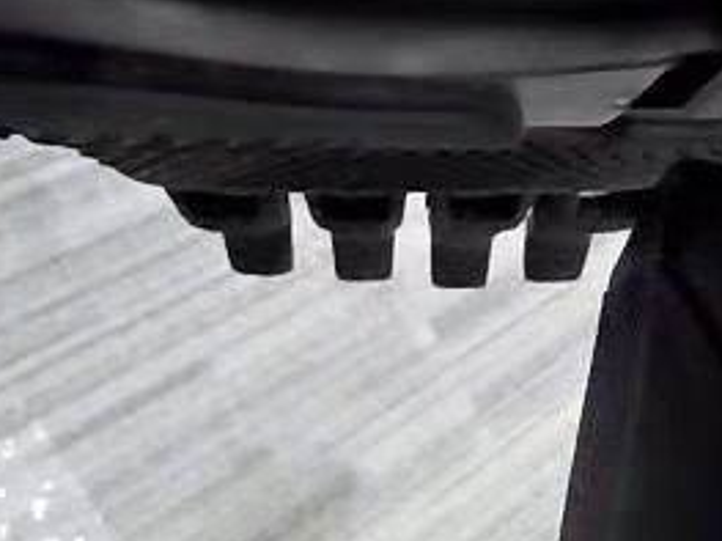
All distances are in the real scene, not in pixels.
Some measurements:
* **Euclidean the spot at [67, 226]–the spot at [251, 506]:** 24.0 cm.
* **far object the spot at [67, 226] vs the spot at [273, 130]:** The spot at [67, 226].
* **the spot at [437, 503] z-depth:** 65.8 cm.
* **the spot at [124, 451] to the spot at [273, 130] dist:** 54.8 cm.
